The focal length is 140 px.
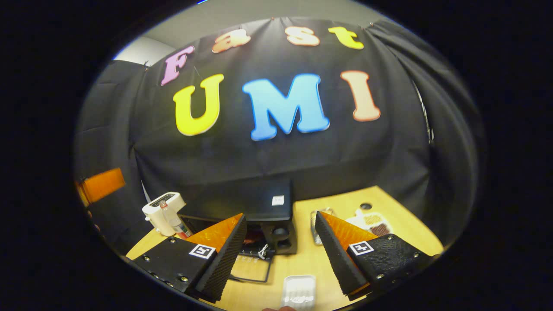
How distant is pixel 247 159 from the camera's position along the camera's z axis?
0.576 metres

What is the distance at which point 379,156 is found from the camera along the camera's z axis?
0.540 meters

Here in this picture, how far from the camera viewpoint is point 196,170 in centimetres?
59.3

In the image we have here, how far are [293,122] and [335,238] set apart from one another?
517mm

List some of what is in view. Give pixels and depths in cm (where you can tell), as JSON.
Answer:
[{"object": "bottle", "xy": [175, 222], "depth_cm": 34.6}, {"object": "table", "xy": [389, 203], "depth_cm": 41.1}, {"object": "open door", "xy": [250, 268]}]

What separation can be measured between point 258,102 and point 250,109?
0.166ft

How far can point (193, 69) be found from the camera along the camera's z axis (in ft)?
1.604

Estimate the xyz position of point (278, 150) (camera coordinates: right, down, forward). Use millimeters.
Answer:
(6, -41, 565)

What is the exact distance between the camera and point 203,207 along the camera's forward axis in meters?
0.327

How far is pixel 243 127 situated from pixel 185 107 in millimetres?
336

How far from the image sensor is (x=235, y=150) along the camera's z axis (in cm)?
57.0

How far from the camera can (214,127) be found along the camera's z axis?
55.1 cm

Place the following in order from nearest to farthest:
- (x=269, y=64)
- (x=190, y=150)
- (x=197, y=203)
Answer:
(x=197, y=203)
(x=269, y=64)
(x=190, y=150)

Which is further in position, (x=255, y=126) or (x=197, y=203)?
(x=255, y=126)

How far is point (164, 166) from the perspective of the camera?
0.596 meters

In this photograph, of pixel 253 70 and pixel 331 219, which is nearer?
pixel 331 219

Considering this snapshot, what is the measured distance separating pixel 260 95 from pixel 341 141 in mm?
411

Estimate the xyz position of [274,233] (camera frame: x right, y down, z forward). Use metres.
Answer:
(-0.005, 0.178, 0.255)
